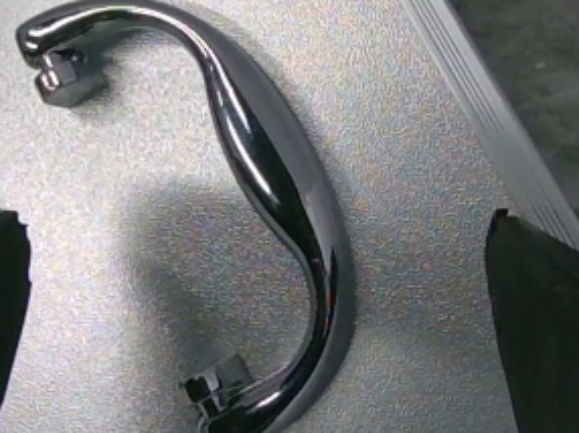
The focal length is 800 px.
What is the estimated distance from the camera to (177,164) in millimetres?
171

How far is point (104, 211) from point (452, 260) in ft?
0.247

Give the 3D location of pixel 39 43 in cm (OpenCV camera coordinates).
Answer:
(-5.3, -3.7, 16.6)

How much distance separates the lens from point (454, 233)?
15.7 cm

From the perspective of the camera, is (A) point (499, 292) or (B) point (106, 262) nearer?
(A) point (499, 292)

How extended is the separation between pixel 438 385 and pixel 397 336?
12 mm

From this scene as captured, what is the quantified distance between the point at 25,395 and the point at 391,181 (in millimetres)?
95

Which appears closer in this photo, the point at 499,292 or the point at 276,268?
the point at 499,292

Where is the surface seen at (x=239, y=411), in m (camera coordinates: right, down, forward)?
(-0.010, 0.038, 0.163)

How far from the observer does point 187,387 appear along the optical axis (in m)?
0.163

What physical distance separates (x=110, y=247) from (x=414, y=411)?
2.85 inches

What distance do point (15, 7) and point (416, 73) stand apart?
9.3cm

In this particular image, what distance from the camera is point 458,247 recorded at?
0.157 metres

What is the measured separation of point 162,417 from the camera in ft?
0.569

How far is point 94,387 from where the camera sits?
0.581ft

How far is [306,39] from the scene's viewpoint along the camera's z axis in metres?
0.163

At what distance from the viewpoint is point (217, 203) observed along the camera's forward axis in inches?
6.67

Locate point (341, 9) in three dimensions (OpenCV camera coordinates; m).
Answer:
(0.011, -0.043, 0.160)

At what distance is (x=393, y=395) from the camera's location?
0.162m

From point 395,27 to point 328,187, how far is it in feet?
0.115
